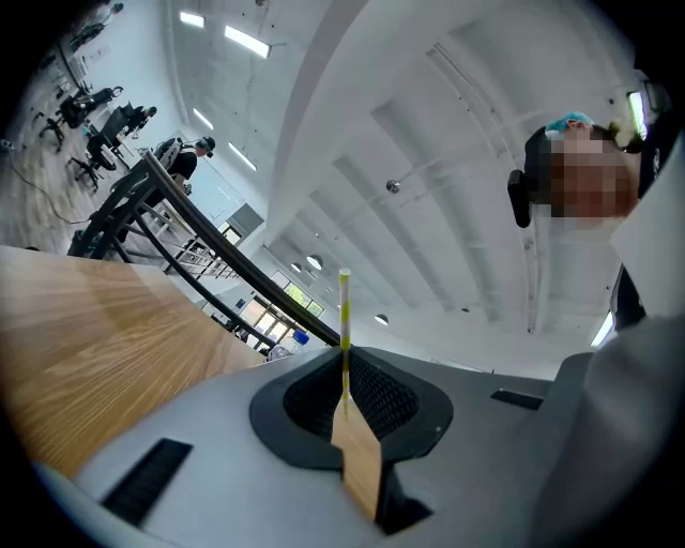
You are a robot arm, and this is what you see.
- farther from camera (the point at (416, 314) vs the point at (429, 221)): The point at (416, 314).
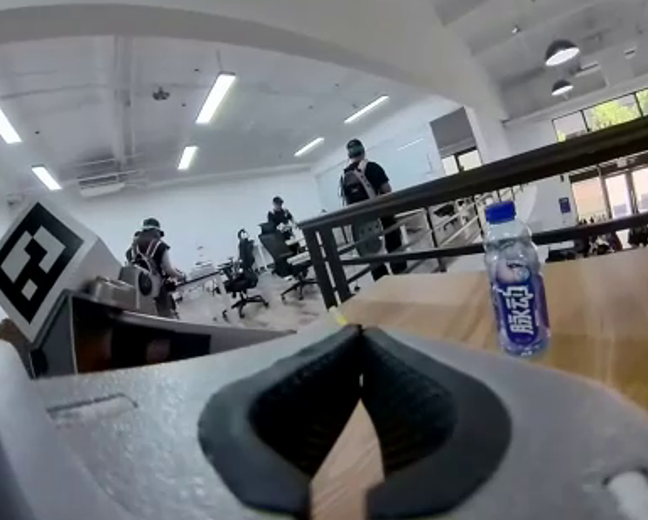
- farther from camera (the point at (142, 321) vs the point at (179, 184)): The point at (179, 184).
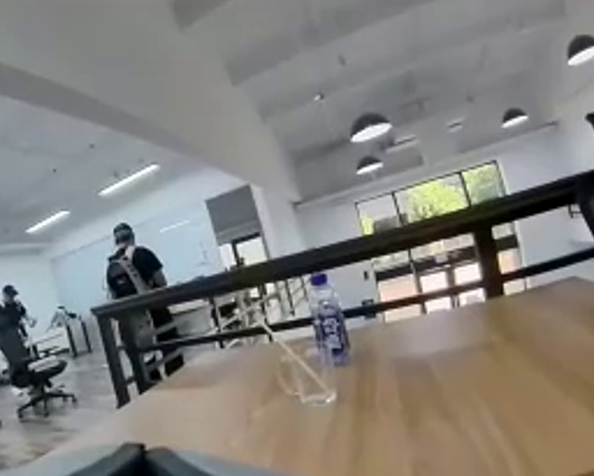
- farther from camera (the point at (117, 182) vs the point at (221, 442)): The point at (117, 182).
